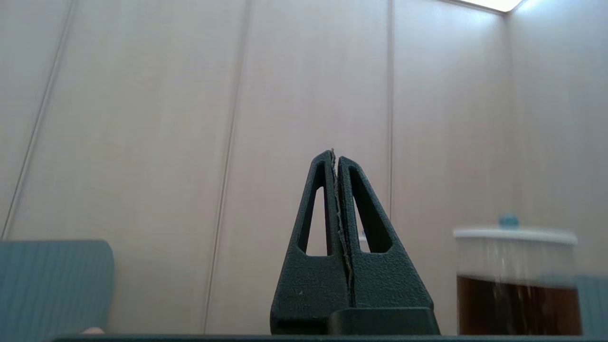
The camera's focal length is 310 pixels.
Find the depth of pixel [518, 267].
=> approx. 19.9 inches
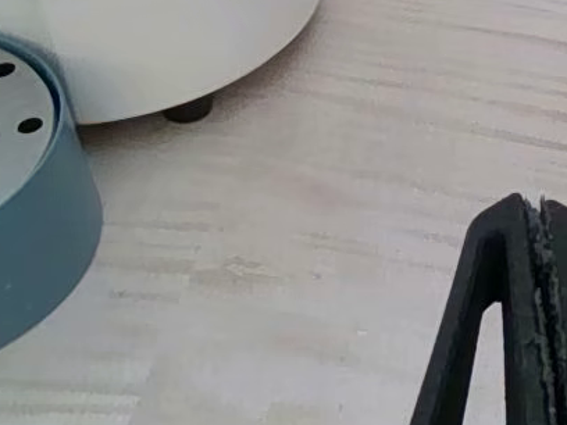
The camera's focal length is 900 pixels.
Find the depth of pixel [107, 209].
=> approx. 13.5 inches
